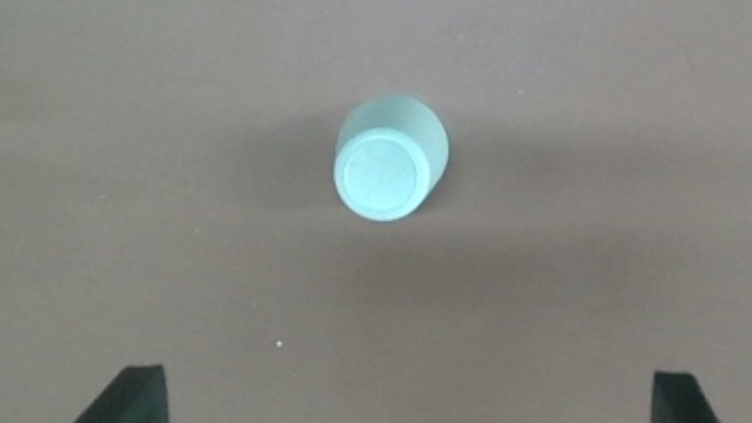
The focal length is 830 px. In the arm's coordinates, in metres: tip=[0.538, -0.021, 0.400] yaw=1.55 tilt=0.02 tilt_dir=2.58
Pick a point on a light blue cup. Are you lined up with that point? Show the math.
Light blue cup: pixel (394, 141)
Spot straight below the gripper: (445, 120)
Gap right in the picture: about -0.029 m
Gap up in the picture: about 0.000 m
Picture right, in the arm's axes = (cos(yaw), sin(yaw)) = (cos(1.55), sin(1.55)) = (0.021, 1.000)
Picture up, in the arm's axes = (-sin(yaw), cos(yaw)) = (-1.000, 0.021)
Move = gap right * picture right + gap up * picture up = -0.029 * (0.021, 1.000) + 0.000 * (-1.000, 0.021) = (-0.001, -0.029) m
Goal = tip + move = (0.538, -0.021) + (-0.001, -0.029) = (0.537, -0.050) m
Length of the move = sqrt((-0.001)^2 + (-0.029)^2) = 0.029 m
Lined up (within 0.02 m)? 0.029 >= 0.02, so no
